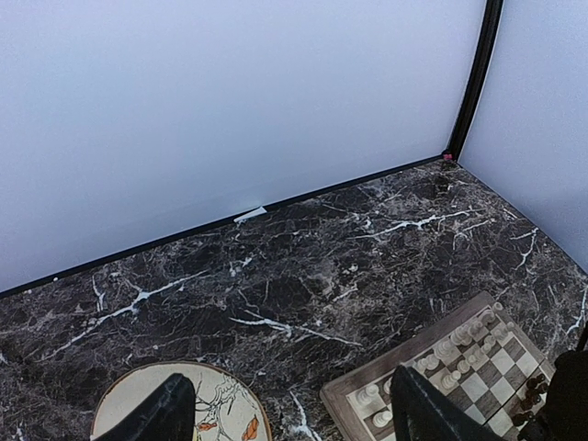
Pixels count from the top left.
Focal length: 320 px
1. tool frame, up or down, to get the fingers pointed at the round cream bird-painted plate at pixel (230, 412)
down
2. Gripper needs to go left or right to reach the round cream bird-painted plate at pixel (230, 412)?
left
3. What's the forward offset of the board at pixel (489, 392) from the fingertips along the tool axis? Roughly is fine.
12 cm
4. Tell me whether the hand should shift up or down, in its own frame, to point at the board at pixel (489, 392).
down
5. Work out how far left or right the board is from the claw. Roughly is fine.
right 24 cm
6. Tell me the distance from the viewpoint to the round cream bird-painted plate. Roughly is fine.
29 cm
